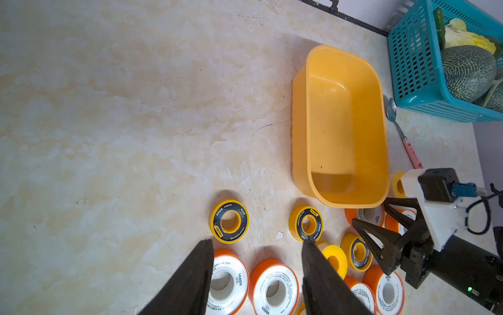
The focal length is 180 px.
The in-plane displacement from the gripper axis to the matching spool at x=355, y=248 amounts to 182 mm right and 196 mm down.
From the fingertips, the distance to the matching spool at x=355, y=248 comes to 304 mm.
